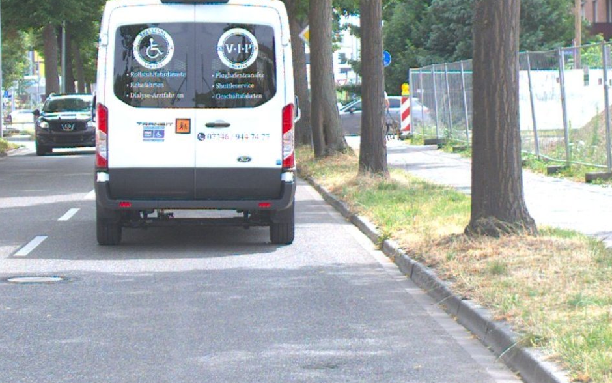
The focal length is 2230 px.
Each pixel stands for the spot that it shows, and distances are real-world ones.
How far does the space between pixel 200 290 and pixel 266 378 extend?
5.19 metres

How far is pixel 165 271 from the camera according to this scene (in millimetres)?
19412

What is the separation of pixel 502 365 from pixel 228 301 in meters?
4.25

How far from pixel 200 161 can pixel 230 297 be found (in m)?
4.13

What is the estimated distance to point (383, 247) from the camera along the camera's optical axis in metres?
22.5

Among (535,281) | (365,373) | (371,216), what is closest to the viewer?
(365,373)

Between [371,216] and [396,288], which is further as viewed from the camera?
[371,216]

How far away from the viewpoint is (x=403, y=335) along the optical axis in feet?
47.1

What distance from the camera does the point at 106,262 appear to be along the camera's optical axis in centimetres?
2056

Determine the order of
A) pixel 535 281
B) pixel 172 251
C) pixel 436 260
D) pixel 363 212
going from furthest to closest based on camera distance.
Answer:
pixel 363 212 > pixel 172 251 > pixel 436 260 > pixel 535 281

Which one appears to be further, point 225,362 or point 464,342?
point 464,342

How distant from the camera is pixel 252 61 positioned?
21.2 meters

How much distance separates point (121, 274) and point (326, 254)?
314 centimetres

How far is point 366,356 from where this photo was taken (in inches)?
527

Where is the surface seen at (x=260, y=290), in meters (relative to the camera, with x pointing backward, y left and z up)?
(-17.57, 0.36, -0.78)

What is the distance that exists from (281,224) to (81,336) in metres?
7.97

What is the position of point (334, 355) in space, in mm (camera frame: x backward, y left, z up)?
(-13394, -173, -979)

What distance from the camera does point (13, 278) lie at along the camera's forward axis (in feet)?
61.3

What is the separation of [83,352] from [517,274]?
4057 mm

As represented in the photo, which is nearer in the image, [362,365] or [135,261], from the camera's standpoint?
[362,365]

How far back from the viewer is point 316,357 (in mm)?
13119

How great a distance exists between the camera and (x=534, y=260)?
17.6 m

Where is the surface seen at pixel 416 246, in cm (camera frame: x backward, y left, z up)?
(-2056, -101, -50)
